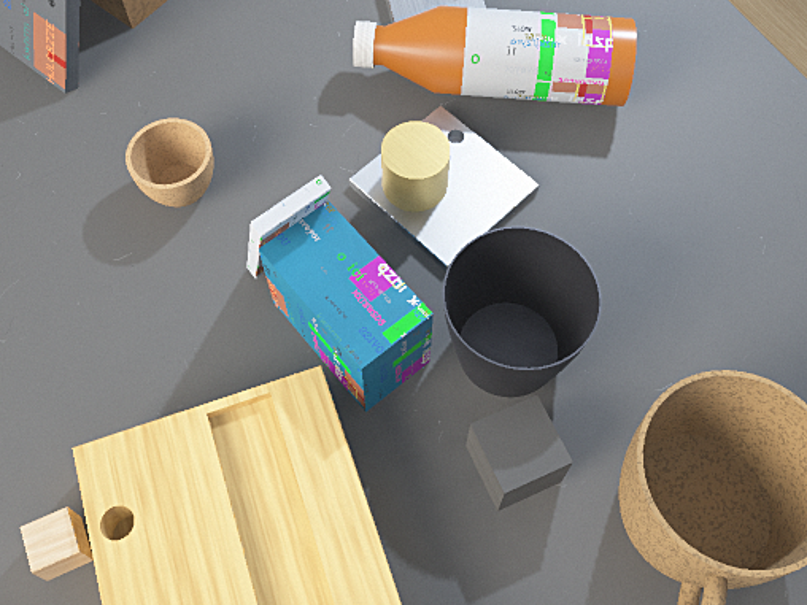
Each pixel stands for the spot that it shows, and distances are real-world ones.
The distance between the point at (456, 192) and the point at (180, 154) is 180 millimetres.
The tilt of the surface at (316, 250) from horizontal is 0 deg.
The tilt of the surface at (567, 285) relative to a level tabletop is 81 deg.
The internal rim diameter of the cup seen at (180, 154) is 46 millimetres.
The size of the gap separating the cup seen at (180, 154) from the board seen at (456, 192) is 85 millimetres.
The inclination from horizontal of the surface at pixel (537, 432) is 0 deg.
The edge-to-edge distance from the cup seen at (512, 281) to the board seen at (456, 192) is 29 millimetres.
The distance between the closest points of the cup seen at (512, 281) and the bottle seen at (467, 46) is 132 millimetres.
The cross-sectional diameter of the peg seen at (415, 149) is 42 millimetres.
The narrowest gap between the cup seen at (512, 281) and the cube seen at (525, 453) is 6 millimetres.
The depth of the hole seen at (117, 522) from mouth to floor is 25 millimetres.
